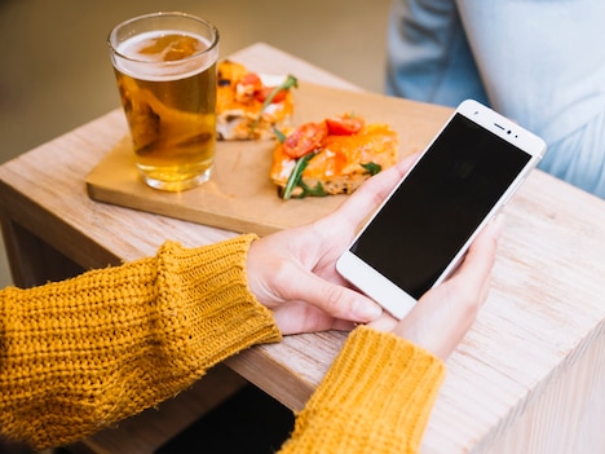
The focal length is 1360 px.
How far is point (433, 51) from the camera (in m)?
1.069
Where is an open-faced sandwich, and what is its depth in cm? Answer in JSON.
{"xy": [331, 157], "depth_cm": 92.1}
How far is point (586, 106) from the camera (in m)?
0.987
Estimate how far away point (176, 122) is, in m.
0.887
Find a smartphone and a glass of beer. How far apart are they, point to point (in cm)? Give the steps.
Smartphone: at (440, 206), depth ≈ 83.8 cm
Glass of beer: at (168, 95), depth ≈ 87.2 cm
Difference across the image ≈ 18.8 cm
Depth difference = 87.2 − 83.8 = 3.4 cm
Straight-line distance = √(difference across the image² + depth difference²) = √(18.8² + 3.4²) = 19.1 cm
